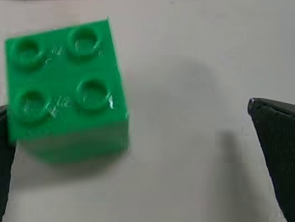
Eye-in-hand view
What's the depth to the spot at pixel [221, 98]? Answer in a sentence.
Its depth is about 121mm.
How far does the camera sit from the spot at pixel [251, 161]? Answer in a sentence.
The spot at pixel [251, 161] sits about 115mm away.
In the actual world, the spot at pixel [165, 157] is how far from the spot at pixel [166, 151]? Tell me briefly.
About 2mm, straight-line.
